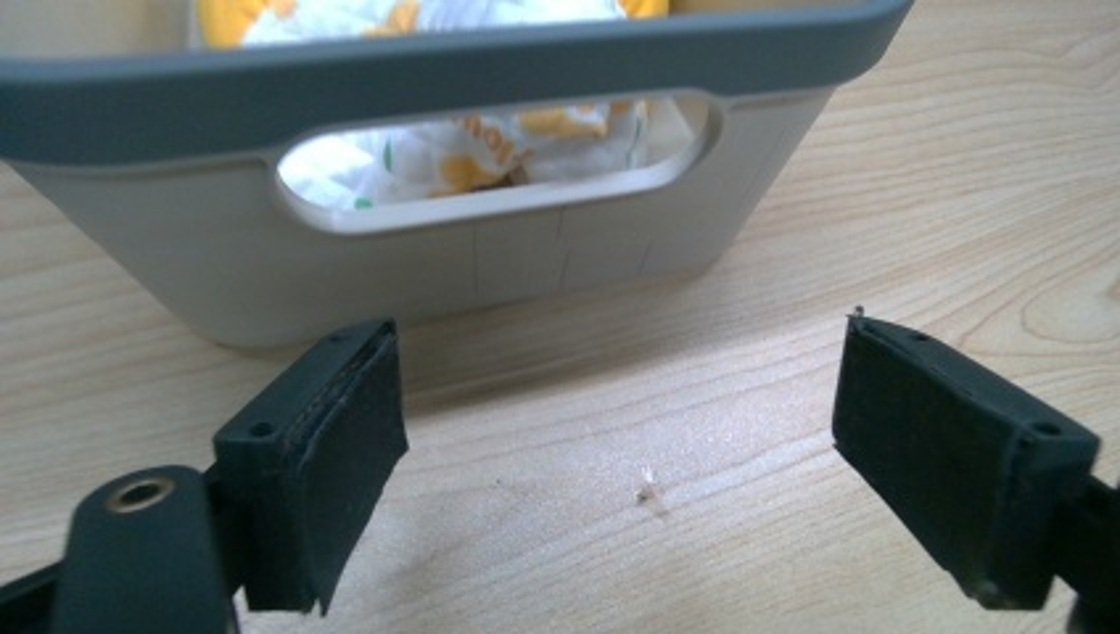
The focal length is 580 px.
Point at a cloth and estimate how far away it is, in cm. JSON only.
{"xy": [363, 167], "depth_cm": 16.1}
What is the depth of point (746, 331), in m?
0.175
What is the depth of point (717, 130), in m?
0.118
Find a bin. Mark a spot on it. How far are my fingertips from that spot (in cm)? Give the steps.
Where the fingertips would meet: at (609, 355), depth ≈ 11.4 cm
Bin: at (149, 136), depth ≈ 8.3 cm
Ahead = object depth - fingertip depth = 8.3 - 11.4 = -3.1 cm
Right of the fingertips ≈ -7.0 cm
Down from the fingertips ≈ -3.4 cm
Total distance = sqrt(ahead^2 + right^2 + down^2) = sqrt((-3.1)^2 + (-7.0)^2 + (-3.4)^2) = 8.4 cm
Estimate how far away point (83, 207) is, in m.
0.097
